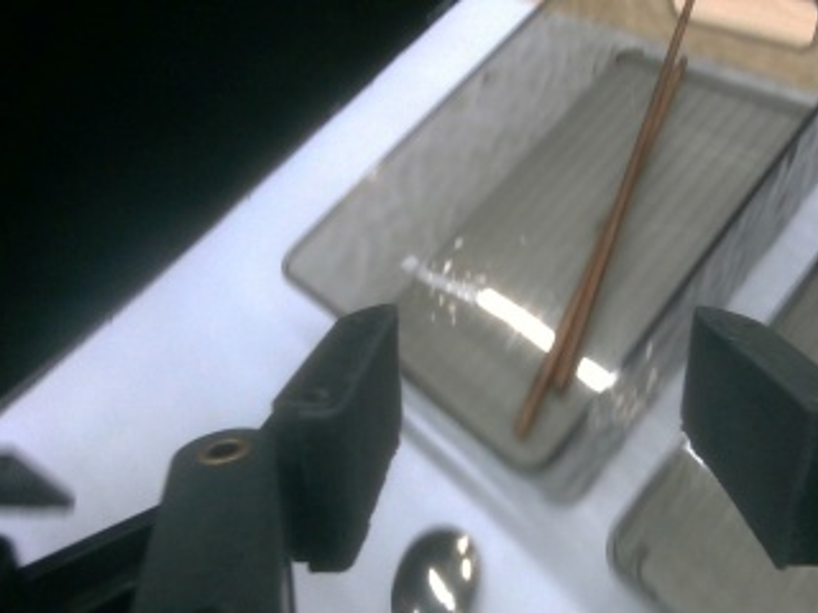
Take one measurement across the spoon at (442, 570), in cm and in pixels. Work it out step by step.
True span ≈ 3.6 cm
Endpoints: (397, 570), (476, 570)
Span in the image = 476 - 397 = 79 px
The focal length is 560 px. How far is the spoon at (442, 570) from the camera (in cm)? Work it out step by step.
Distance = focal length × true span / span in the image = 560 × 3.6 / 79 = 25.5 cm
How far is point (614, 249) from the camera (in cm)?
29.3
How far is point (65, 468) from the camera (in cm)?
32.2
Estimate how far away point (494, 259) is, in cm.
31.1
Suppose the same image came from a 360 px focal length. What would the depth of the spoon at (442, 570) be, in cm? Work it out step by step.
Distance = focal length × true span / span in the image = 360 × 3.6 / 79 = 16.4 cm
